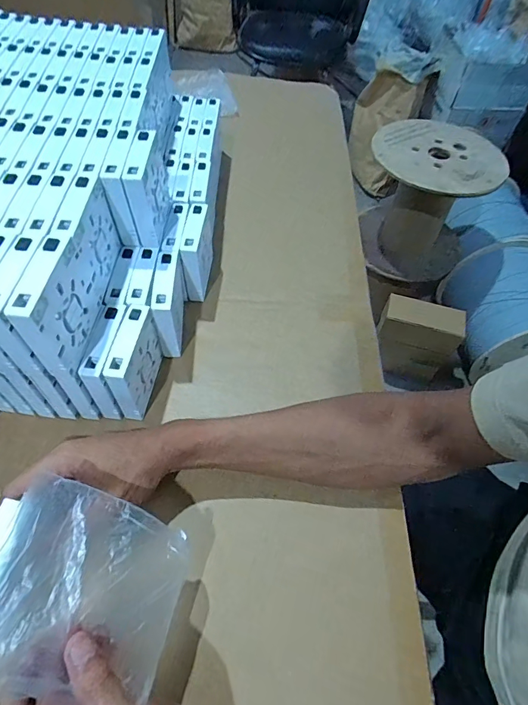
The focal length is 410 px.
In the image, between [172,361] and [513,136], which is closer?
[172,361]

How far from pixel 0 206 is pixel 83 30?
36.8 centimetres

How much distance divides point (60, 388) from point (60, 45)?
1.527 ft

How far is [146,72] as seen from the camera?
510mm

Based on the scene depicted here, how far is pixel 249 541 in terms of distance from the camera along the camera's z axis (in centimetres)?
36.7

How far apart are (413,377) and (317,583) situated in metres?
1.079

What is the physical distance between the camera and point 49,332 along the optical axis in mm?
319

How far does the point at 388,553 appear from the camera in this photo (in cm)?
36.8

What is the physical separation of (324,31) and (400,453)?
239.2cm

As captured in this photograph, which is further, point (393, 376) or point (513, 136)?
point (513, 136)

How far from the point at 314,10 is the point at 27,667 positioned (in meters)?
2.397

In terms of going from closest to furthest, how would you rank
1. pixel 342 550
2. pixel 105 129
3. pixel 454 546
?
pixel 342 550
pixel 105 129
pixel 454 546

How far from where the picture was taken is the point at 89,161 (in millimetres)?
400

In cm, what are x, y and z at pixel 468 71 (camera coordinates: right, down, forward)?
(80.0, -109.6, 160.3)

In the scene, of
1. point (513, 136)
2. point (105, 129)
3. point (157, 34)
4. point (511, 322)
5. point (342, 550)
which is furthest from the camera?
point (513, 136)

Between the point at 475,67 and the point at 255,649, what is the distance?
2036 millimetres

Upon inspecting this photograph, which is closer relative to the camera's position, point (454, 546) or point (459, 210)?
point (454, 546)

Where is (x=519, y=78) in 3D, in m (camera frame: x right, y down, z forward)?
(1.009, -1.079, 1.616)

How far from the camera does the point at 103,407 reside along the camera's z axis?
1.351 feet

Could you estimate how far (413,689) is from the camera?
313mm

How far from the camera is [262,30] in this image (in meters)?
2.028

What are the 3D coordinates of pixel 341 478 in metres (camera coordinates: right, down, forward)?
(0.070, 0.115, 0.374)

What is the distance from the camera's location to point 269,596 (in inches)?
13.52
